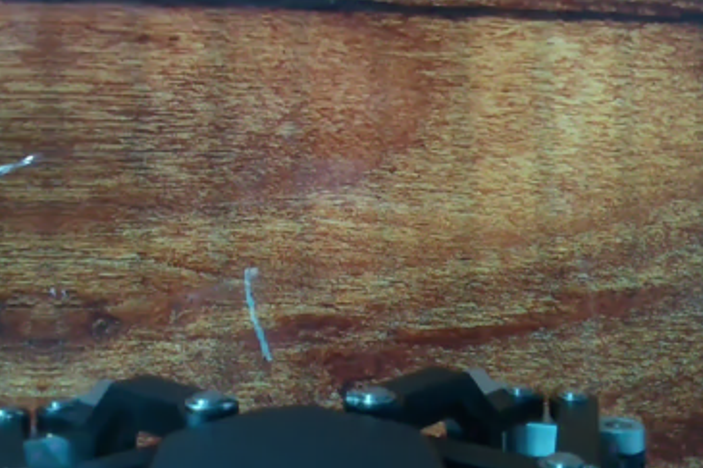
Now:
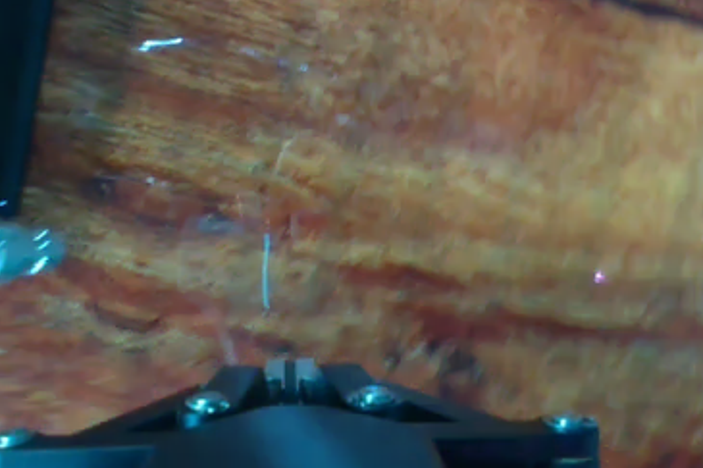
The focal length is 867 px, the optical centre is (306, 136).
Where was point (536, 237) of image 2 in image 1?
[414, 254]
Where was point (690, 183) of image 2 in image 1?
[540, 165]
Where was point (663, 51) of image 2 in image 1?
[479, 47]
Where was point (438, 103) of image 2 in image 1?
[288, 151]
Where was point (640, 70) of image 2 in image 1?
[464, 70]
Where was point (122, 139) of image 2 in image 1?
out of view
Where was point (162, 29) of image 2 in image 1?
[6, 153]
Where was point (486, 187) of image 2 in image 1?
[355, 219]
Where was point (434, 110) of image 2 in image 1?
[286, 159]
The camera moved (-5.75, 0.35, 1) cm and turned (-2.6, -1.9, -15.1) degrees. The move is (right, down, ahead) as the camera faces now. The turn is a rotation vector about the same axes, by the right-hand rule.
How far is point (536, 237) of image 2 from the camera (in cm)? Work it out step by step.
Same point in image 1: (414, 254)
Lens distortion: small
Without the rotation = (414, 254) rotated by (2.6, 1.9, 15.1) degrees = (413, 243)
Disparity in x = 413 - 536 = -123 px
Pixels from centre = 413 - 306 = 107 px
Depth = (focal length * move right - pixels from centre * move ahead) / disparity = (867 * (-5.75) - 107 * 1) / (-123) = (-4985.25 - 107) / (-123) = -5092.25 / (-123) = 41.4 cm
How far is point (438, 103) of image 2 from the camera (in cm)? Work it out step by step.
Same point in image 1: (288, 151)
Lens distortion: small
Without the rotation = (288, 151) rotated by (2.6, 1.9, 15.1) degrees = (318, 111)
Disparity in x = 318 - 438 = -120 px
Pixels from centre = 318 - 306 = 12 px
Depth = (focal length * move right - pixels from centre * move ahead) / disparity = (867 * (-5.75) - 12 * 1) / (-120) = (-4985.25 - 12) / (-120) = -4997.25 / (-120) = 41.6 cm
